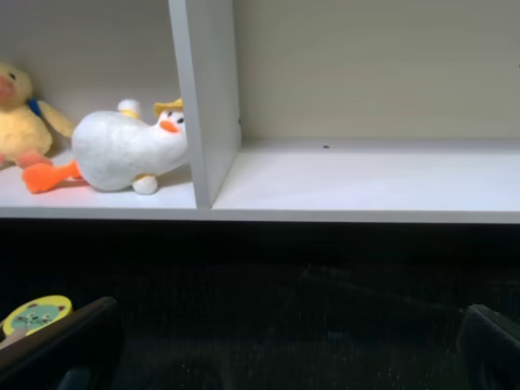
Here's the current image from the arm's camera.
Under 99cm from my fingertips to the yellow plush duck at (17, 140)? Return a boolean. True
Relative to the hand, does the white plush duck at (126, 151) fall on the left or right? left
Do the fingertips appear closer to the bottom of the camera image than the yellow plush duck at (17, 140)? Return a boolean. True
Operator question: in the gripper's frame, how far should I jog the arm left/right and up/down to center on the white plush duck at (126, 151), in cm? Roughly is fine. left 16, then down 4
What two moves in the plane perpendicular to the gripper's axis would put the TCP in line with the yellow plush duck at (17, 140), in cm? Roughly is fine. left 31, then down 6
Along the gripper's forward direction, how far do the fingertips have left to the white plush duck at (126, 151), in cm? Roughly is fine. 23
